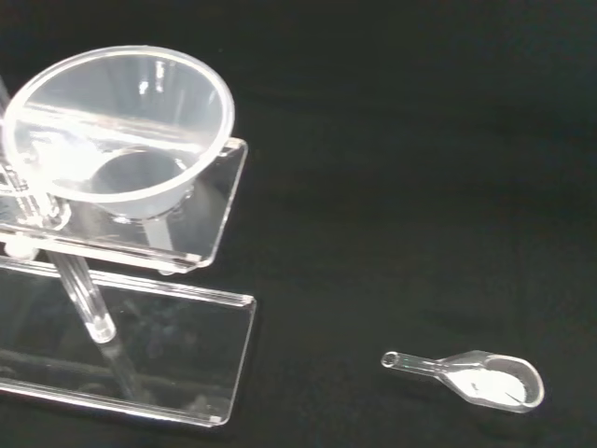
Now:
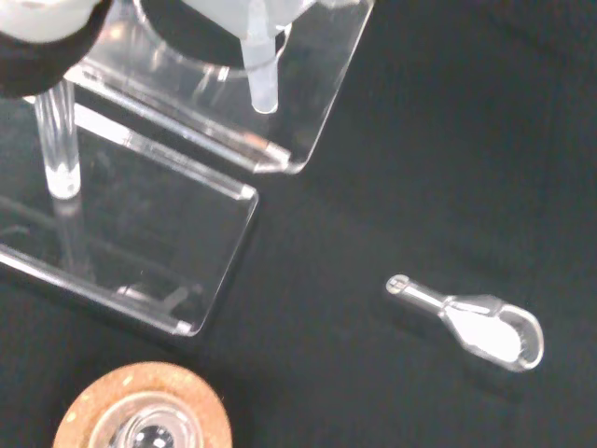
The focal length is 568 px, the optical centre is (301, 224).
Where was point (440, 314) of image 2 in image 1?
[437, 376]
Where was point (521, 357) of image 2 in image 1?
[527, 399]
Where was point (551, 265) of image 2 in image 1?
[539, 310]
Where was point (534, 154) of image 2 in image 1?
[499, 216]
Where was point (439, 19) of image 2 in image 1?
[388, 129]
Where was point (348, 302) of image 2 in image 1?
[350, 387]
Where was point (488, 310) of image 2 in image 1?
[475, 364]
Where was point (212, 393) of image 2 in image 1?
out of view
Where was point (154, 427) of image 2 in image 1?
out of view
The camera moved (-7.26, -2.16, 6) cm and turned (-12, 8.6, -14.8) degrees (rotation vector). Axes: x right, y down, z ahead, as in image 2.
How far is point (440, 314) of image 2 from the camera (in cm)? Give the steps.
Match in image 1: (437, 376)
Lens distortion: small
Corrected for the turn = (437, 376) rotated by (12, -8.6, 14.8) degrees = (321, 270)
Parallax in x = 321 - 440 = -119 px
Pixels from centre = 321 - 301 = 20 px
Depth = (focal length * move right - pixels from centre * move ahead) / parallax = (568 * (-7.26) - 20 * 6) / (-119) = (-4123.68 - 120) / (-119) = -4243.68 / (-119) = 35.7 cm
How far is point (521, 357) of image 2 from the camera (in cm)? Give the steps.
Match in image 1: (527, 399)
Lens distortion: small
Corrected for the turn = (527, 399) rotated by (12, -8.6, 14.8) degrees = (393, 308)
Parallax in x = 393 - 521 = -128 px
Pixels from centre = 393 - 301 = 92 px
Depth = (focal length * move right - pixels from centre * move ahead) / parallax = (568 * (-7.26) - 92 * 6) / (-128) = (-4123.68 - 552) / (-128) = -4675.68 / (-128) = 36.5 cm
